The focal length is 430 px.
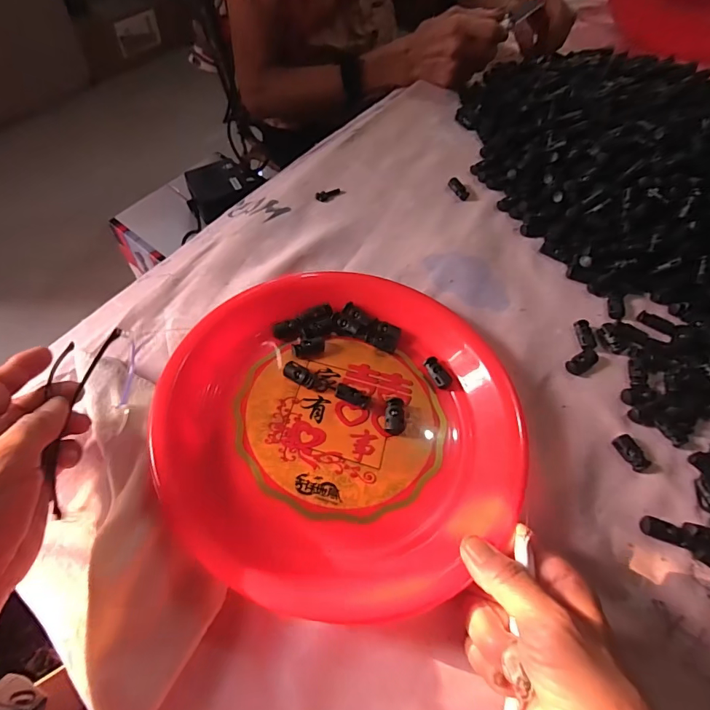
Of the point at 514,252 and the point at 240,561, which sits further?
the point at 514,252

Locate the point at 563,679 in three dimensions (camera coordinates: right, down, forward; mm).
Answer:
(94, 149, 208)

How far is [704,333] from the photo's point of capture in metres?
0.41

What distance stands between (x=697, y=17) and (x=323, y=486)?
85.0cm

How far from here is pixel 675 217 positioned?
431 millimetres

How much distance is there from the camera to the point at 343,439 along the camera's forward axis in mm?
318

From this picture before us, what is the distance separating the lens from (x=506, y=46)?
61.0 centimetres

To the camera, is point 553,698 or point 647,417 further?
point 647,417

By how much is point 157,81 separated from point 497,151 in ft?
4.26

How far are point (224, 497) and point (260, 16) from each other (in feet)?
2.07

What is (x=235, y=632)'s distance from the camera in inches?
10.20

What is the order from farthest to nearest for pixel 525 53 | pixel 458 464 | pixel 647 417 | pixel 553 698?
1. pixel 525 53
2. pixel 647 417
3. pixel 458 464
4. pixel 553 698

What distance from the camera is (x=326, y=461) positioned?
307mm

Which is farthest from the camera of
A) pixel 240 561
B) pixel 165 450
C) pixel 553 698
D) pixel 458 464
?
pixel 458 464

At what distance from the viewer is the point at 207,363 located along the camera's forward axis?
32.9 centimetres

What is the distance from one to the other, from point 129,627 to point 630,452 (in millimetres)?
368

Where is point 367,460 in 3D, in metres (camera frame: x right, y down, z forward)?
(0.007, 0.076, 0.312)

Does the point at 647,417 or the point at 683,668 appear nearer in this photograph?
the point at 683,668

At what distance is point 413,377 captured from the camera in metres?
0.36

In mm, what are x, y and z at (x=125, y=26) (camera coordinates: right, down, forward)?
(-677, -962, 1198)

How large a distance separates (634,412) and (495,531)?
0.17 metres

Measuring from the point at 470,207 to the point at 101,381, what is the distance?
0.39m

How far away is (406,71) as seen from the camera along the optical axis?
57.8 cm
